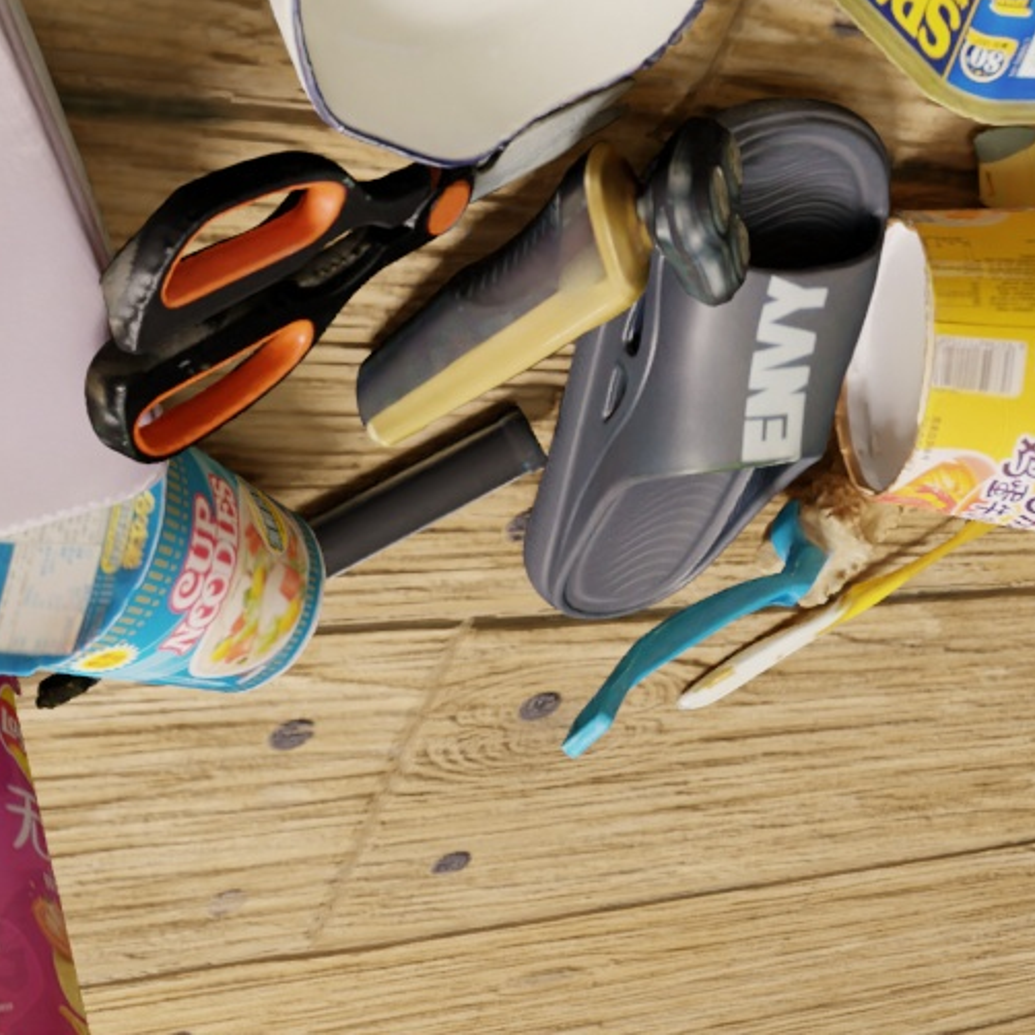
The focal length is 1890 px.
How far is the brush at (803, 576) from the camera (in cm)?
73.1
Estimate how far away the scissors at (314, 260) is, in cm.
56.5
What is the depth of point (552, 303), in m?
0.603
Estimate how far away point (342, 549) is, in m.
0.700
